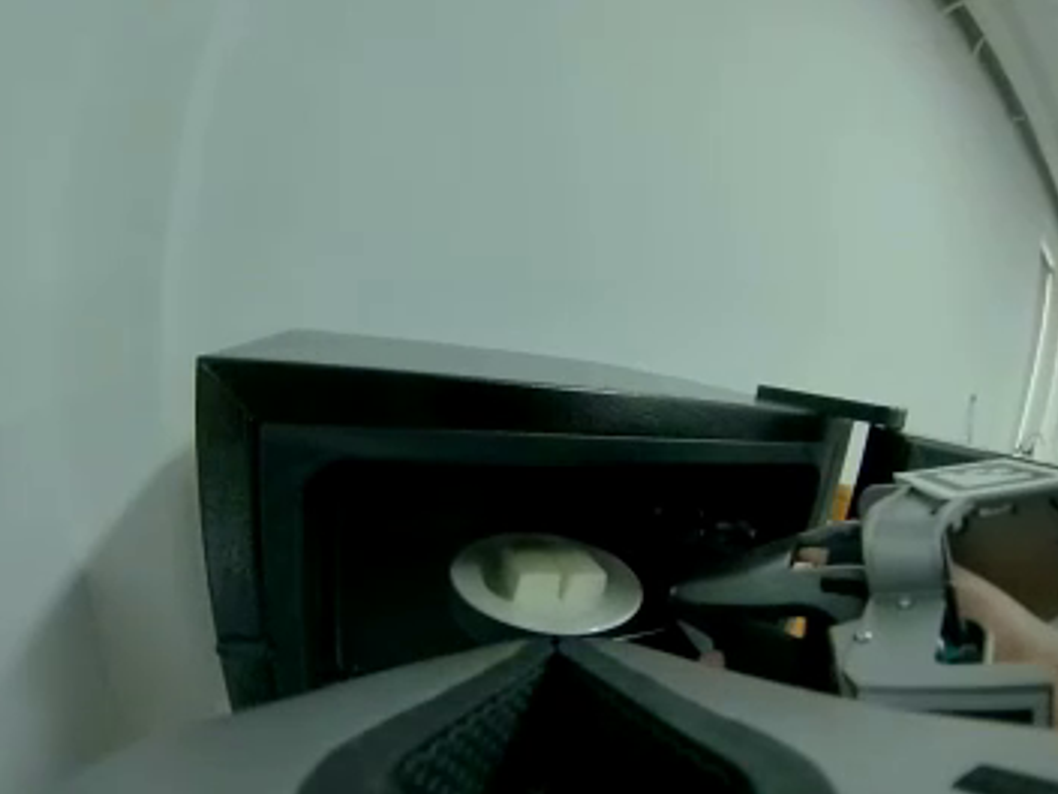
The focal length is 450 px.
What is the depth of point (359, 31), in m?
0.475
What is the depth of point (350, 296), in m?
0.562
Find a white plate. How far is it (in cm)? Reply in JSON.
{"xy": [485, 584], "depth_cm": 32.9}
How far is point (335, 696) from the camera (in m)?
0.074
